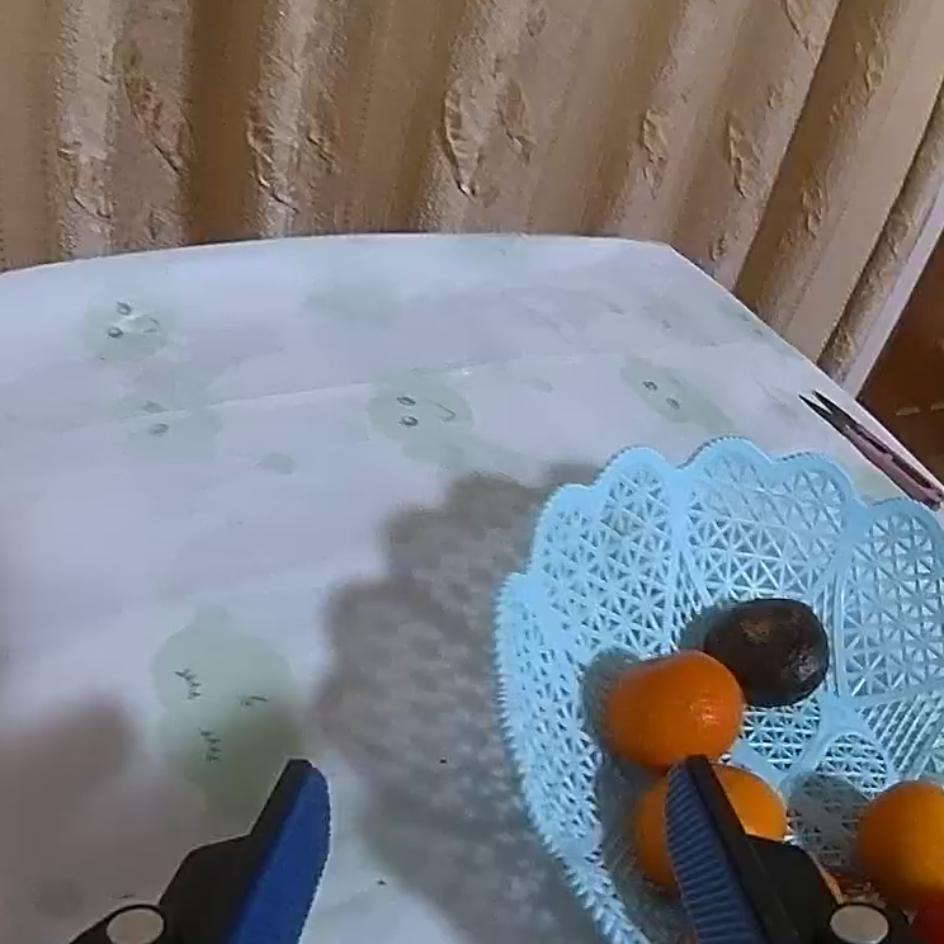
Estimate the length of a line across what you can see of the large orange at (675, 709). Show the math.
Actual size ≈ 4.0 cm
Edge pixels: (605, 724), (741, 695)
Size in the image = √((741 − 605)² + (724 − 695)²) = 139 px
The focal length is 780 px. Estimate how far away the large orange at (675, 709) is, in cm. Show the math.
Distance = focal length × actual size / size in the image = 780 × 4.0 / 139 = 22.4 cm
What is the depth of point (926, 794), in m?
0.20
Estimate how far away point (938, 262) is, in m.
1.28
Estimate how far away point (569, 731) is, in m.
0.21
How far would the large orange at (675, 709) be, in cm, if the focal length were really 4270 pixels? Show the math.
Distance = focal length × actual size / size in the image = 4270 × 4.0 / 139 = 122.9 cm
